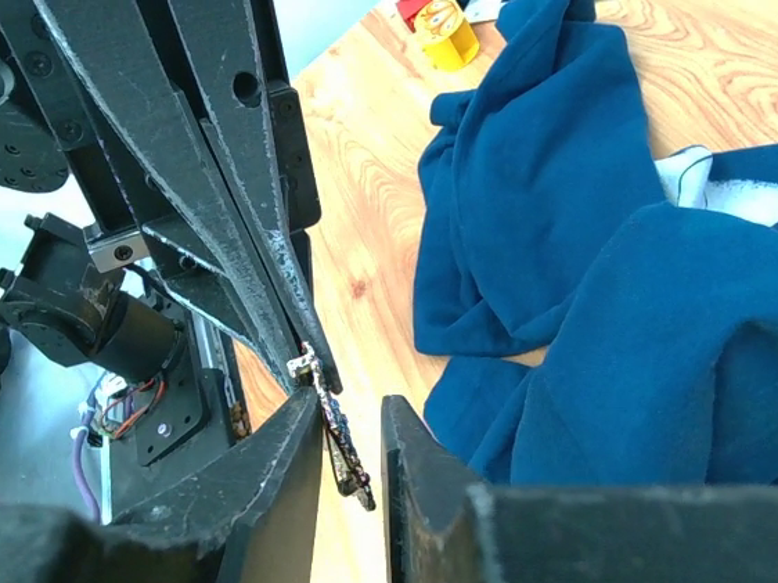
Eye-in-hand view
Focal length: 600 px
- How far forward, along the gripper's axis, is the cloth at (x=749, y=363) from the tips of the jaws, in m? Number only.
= 0.020
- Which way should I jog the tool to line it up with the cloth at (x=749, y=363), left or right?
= right
